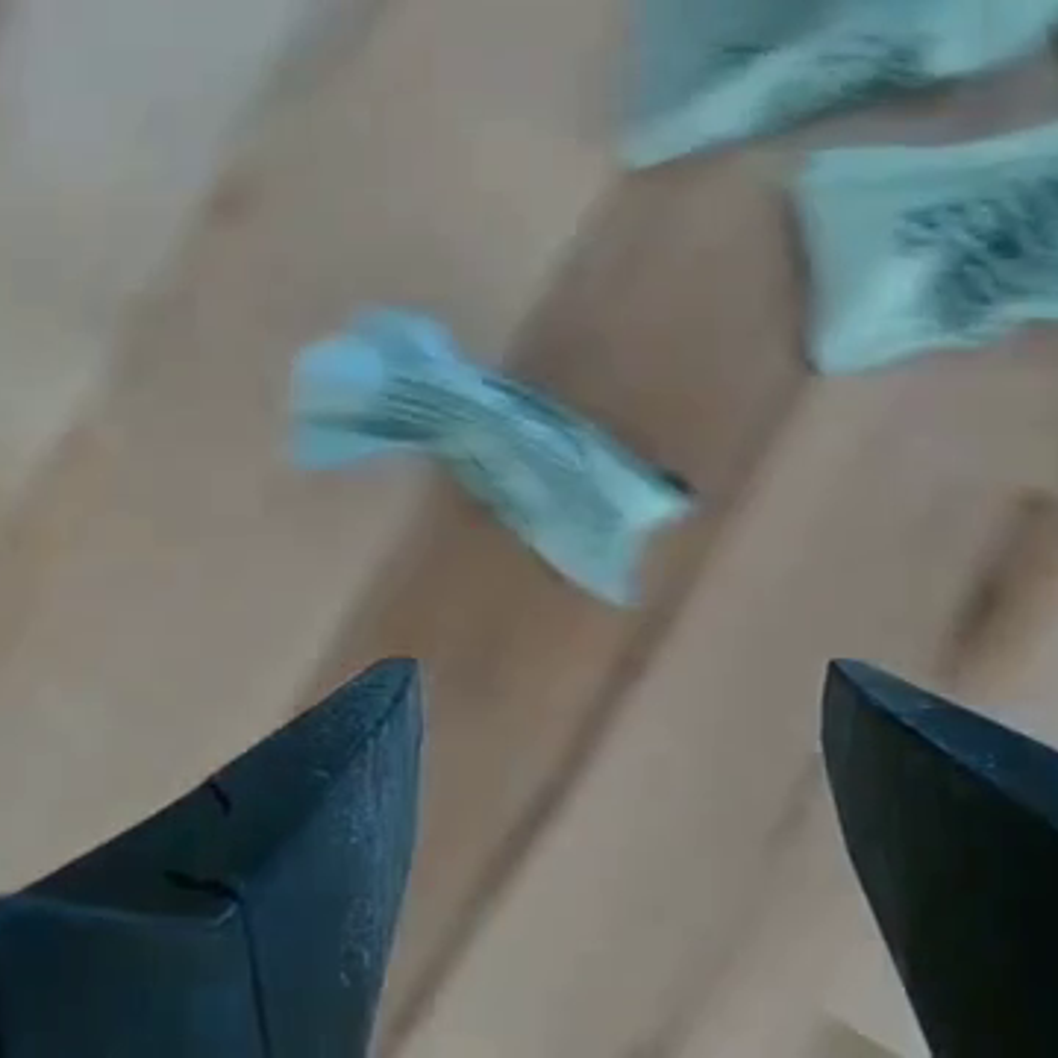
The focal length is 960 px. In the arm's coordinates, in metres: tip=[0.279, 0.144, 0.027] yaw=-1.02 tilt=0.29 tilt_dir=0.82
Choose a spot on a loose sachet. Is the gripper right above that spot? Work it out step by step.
Loose sachet: pixel (483, 445)
Spot straight below the gripper: (630, 635)
Error right in the image ≈ -0.021 m
Error up in the image ≈ 0.028 m
Image right, in the arm's axes = (cos(yaw), sin(yaw)) = (cos(-1.02), sin(-1.02)) = (0.523, -0.852)
Image up, in the arm's axes = (-sin(yaw), cos(yaw)) = (0.852, 0.523)
Move = error right × image right + error up × image up = -0.021 × (0.523, -0.852) + 0.028 × (0.852, 0.523) = (0.013, 0.033) m
Goal = tip + move = (0.279, 0.144) + (0.013, 0.033) = (0.292, 0.177) m
Distance to move = √(0.013² + 0.033²) = 0.035 m
Lined up (within 0.02 m)? 0.035 ≥ 0.02, so no
